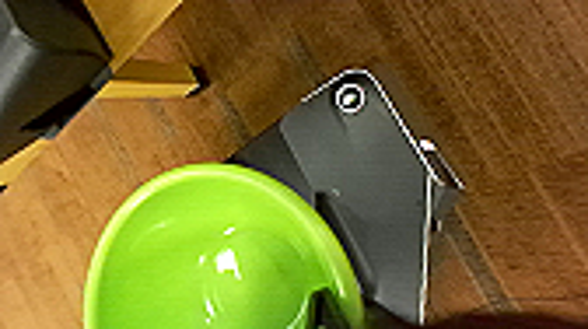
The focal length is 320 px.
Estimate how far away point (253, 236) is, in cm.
15.6
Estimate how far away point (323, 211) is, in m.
0.660
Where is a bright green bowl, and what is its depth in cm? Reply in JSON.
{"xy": [218, 253], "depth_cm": 16.1}
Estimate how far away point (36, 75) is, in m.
0.228
